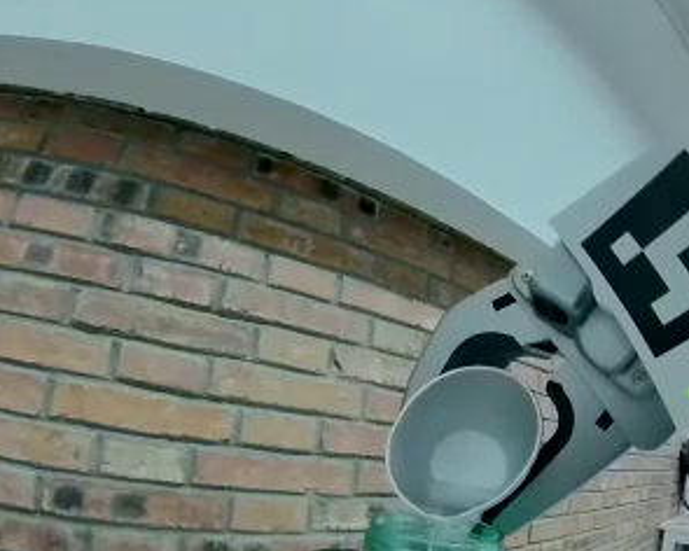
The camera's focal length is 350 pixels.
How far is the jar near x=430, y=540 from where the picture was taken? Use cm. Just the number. 11.0
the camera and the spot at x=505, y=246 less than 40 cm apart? no
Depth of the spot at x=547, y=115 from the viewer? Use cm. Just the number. 78.7
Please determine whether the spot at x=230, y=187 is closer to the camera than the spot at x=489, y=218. yes
